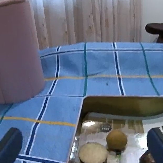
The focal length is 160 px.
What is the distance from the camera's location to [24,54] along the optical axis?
0.304 m

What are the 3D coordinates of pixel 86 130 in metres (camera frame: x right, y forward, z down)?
(0.007, 0.241, 0.075)

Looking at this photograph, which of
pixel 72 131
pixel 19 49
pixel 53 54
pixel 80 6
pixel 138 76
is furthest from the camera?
pixel 80 6

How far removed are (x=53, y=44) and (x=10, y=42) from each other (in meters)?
0.991

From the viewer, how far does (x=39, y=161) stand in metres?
0.194

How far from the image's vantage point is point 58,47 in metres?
0.447

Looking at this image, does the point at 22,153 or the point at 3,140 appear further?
the point at 22,153

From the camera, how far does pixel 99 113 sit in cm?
26.5

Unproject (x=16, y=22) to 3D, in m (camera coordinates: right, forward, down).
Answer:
(-0.122, 0.269, -0.112)

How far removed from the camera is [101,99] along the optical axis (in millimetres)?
253

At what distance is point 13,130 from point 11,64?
223 millimetres

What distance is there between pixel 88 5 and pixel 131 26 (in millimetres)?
1053

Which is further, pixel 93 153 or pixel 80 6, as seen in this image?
pixel 80 6

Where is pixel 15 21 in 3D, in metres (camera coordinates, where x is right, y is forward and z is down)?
(-0.123, 0.268, -0.112)

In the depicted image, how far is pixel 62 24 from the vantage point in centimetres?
119.2

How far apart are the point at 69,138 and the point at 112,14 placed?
1705 mm

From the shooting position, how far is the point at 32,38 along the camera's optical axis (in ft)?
1.039

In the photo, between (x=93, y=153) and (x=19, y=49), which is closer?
(x=93, y=153)

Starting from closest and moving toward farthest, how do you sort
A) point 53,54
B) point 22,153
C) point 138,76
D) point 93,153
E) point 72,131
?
point 93,153 < point 22,153 < point 72,131 < point 138,76 < point 53,54

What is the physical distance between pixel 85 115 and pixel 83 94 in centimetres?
7.3

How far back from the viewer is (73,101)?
311mm

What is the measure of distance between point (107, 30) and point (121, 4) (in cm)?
50.5

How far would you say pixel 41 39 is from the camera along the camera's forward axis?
110.3cm
